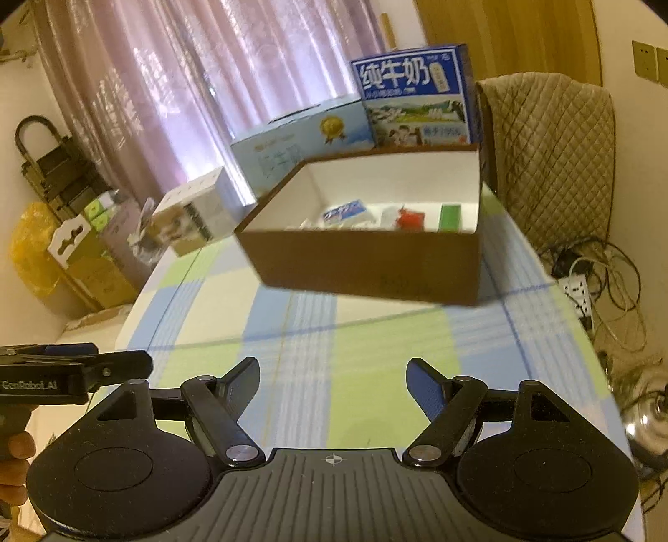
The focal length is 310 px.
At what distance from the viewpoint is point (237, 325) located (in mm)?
479

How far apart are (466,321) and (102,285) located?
1.447 m

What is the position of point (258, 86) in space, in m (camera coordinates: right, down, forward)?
(-0.363, -0.991, 1.263)

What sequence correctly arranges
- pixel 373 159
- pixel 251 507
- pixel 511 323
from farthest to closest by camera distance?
pixel 373 159 → pixel 511 323 → pixel 251 507

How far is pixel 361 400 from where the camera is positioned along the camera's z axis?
1.078ft

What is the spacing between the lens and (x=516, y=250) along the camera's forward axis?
406mm

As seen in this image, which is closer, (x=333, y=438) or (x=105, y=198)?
(x=333, y=438)

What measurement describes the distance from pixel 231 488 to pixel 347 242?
33.5 cm

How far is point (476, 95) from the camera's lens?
1.634ft

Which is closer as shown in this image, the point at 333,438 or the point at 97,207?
the point at 333,438

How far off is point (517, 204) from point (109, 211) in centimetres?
169.1

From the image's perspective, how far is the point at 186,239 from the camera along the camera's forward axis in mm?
687

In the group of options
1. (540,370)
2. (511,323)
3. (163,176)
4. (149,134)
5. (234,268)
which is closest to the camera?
(540,370)

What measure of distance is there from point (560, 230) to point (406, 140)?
51.6cm

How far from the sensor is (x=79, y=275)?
43.04 inches

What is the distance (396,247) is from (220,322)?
0.318 meters

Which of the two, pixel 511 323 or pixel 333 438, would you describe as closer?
pixel 333 438

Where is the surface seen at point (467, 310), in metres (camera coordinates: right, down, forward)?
(0.168, 0.027, 0.366)

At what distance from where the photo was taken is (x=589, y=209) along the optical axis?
63.3cm

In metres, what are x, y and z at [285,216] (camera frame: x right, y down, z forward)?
(-0.086, -0.133, 0.554)

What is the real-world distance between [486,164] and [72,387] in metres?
0.792

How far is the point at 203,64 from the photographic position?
3.690ft

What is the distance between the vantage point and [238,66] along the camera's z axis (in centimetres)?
117.2
